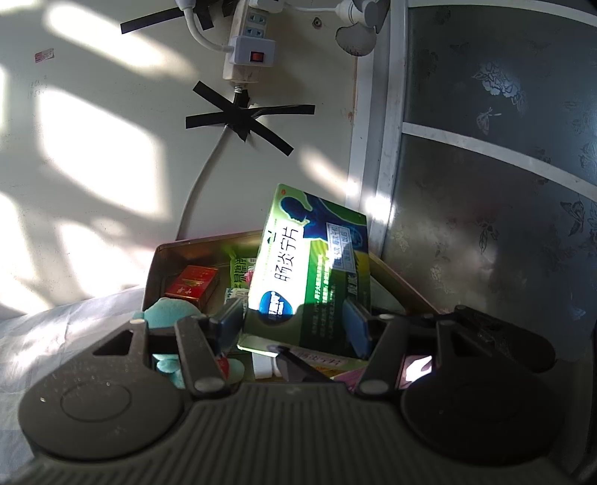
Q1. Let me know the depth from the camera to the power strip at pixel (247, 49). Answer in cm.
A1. Roughly 30.4 cm.

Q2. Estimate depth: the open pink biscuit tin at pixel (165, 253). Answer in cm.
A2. Roughly 41.1 cm.

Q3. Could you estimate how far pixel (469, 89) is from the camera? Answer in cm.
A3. Roughly 35.1 cm.

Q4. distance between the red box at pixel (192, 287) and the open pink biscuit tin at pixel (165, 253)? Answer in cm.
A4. Roughly 8.1 cm.

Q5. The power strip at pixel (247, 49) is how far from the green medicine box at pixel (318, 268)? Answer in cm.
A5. Roughly 31.2 cm.

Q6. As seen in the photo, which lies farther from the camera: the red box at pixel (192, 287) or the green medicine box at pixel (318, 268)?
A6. The red box.

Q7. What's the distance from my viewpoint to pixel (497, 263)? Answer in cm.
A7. Roughly 38.8 cm.

